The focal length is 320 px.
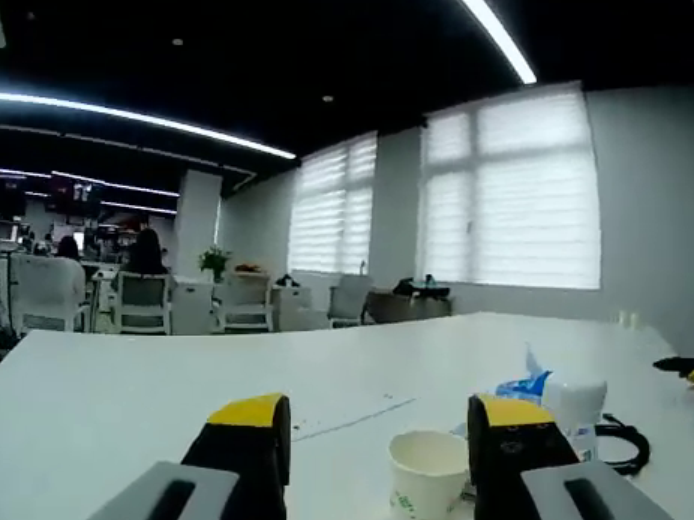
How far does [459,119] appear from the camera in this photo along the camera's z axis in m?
2.713

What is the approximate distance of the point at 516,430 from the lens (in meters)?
0.073

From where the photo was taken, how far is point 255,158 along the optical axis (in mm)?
4720

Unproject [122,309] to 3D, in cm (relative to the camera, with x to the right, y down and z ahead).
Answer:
(-182.6, 40.3, 206.5)

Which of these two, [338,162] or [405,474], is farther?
[338,162]

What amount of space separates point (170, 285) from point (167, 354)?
2.147 meters

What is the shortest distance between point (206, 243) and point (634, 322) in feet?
17.759

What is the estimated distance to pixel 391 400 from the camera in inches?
20.48

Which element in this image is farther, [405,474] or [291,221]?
[291,221]

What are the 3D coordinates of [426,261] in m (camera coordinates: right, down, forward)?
(0.729, 0.016, 2.870)

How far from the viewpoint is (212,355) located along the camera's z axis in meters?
0.698

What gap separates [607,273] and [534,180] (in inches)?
37.56

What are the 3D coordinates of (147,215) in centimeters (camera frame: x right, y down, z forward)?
(-350.3, -73.8, 470.8)

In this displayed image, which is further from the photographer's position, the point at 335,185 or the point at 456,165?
the point at 335,185

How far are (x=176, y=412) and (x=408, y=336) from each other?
2.901ft

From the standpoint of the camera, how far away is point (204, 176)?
496.0 centimetres

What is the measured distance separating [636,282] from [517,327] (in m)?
1.217

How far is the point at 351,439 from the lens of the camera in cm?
38.0

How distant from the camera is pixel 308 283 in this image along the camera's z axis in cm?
410.7

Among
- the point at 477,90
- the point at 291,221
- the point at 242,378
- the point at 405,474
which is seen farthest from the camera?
the point at 291,221

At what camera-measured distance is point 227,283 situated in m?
2.800

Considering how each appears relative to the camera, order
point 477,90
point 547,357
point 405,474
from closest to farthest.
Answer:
point 405,474
point 547,357
point 477,90

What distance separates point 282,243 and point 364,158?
1880 millimetres
